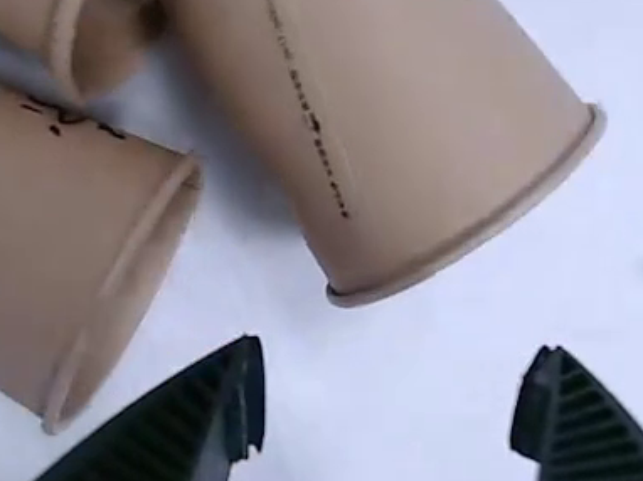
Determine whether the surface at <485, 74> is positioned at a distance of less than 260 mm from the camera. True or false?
True.

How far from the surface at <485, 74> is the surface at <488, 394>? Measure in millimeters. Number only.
116

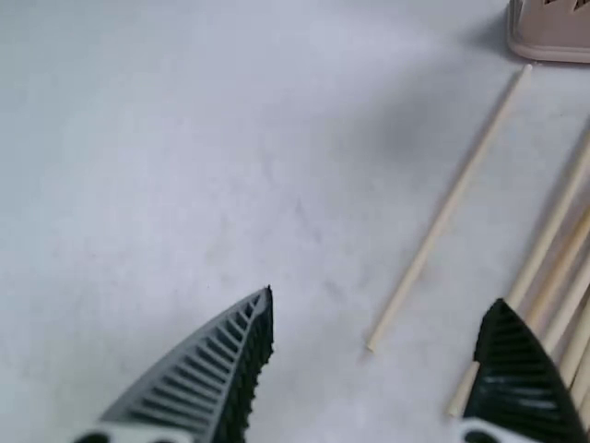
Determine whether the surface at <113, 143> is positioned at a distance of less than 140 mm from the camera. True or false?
False.

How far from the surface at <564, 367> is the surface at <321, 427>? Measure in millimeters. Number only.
104

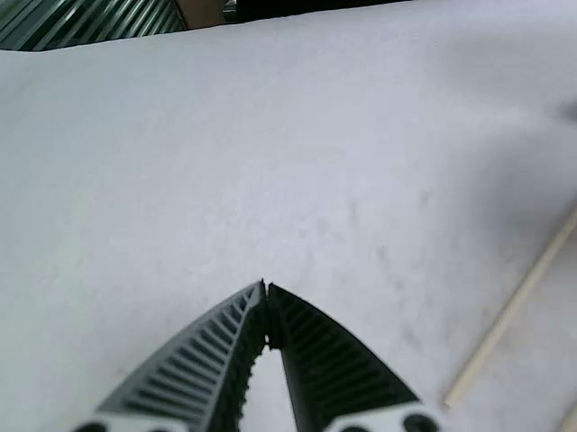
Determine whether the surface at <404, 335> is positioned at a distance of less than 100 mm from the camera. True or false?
False.

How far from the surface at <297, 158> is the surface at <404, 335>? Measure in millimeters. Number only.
154

